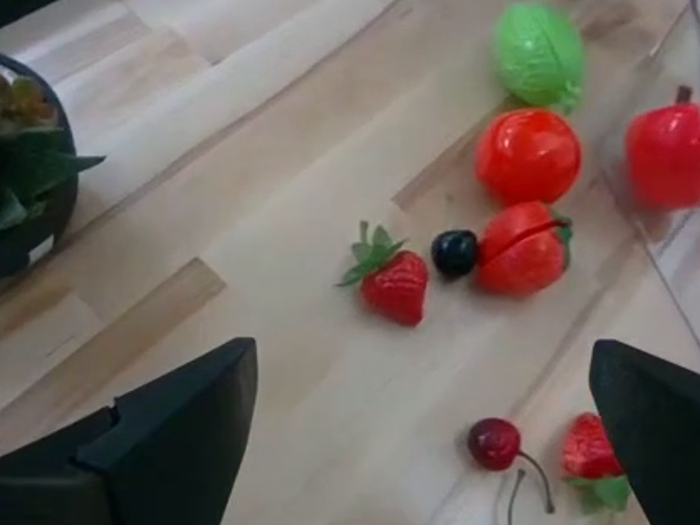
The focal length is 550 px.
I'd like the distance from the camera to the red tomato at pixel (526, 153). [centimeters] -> around 27.1 centimeters
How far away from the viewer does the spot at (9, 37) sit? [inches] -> around 12.5 inches
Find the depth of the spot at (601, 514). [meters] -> around 0.240 meters
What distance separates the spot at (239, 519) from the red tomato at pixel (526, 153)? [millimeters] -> around 216 millimeters
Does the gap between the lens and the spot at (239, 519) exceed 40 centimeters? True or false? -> false
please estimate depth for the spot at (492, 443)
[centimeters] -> around 23.1 centimeters
